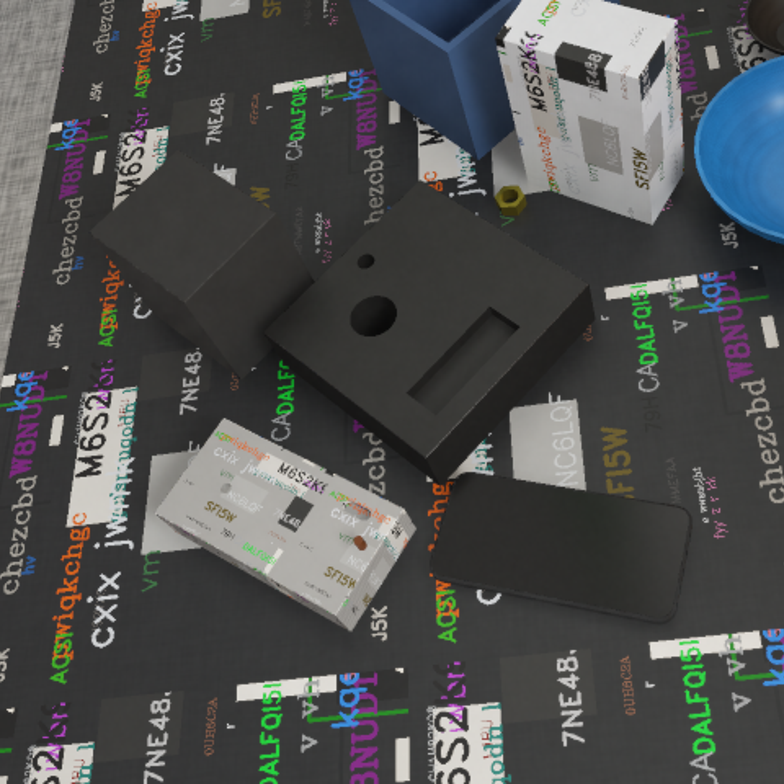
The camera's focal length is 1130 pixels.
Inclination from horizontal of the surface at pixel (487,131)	90 degrees
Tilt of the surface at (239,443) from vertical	90 degrees
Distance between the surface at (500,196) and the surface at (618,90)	15 centimeters
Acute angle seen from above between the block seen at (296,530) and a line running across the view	33 degrees
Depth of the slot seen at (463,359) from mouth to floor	1 centimeter
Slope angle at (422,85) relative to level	90 degrees
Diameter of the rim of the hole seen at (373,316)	3 centimeters
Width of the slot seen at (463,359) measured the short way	3 centimeters
